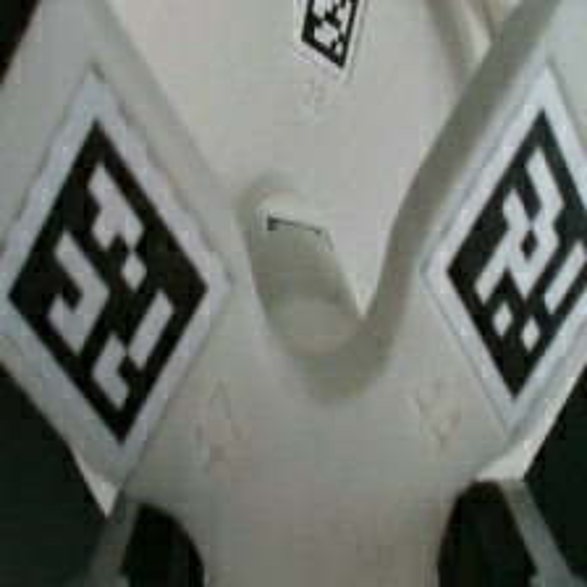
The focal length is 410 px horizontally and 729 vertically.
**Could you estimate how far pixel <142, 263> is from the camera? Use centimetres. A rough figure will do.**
I'd estimate 5 centimetres.

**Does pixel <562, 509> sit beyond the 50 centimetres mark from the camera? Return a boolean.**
False

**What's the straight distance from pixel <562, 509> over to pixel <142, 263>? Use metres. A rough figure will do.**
Approximately 0.26 metres.

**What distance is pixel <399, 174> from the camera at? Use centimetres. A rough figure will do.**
Its depth is about 19 centimetres.

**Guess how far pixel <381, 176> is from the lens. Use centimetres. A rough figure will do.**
Roughly 19 centimetres from the viewpoint.

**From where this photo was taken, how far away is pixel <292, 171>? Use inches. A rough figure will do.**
About 7 inches from the camera.

